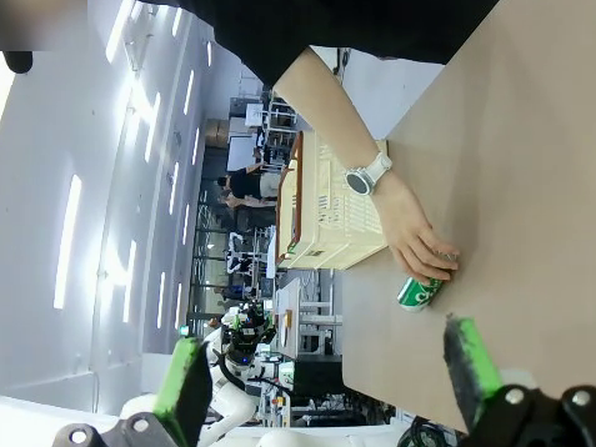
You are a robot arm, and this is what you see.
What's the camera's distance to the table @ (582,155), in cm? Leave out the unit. 39.8
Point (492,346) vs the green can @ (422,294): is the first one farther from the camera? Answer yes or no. no
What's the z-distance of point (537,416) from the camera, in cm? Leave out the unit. 9.1
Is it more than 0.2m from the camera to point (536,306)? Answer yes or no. yes
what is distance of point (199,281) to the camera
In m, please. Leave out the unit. 5.249
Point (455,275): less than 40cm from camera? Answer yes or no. no
